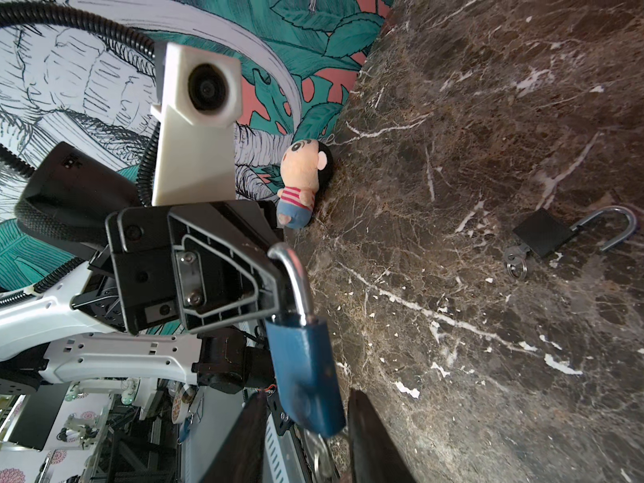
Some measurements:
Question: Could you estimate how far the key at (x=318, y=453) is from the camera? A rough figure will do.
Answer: 35 centimeters or so.

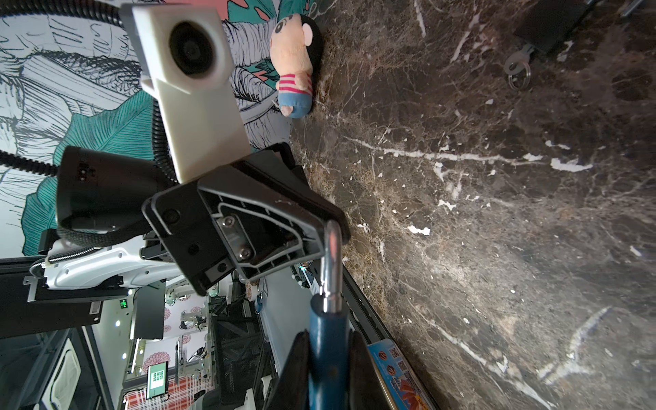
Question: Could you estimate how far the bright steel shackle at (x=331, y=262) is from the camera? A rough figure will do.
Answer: 8 centimeters or so.

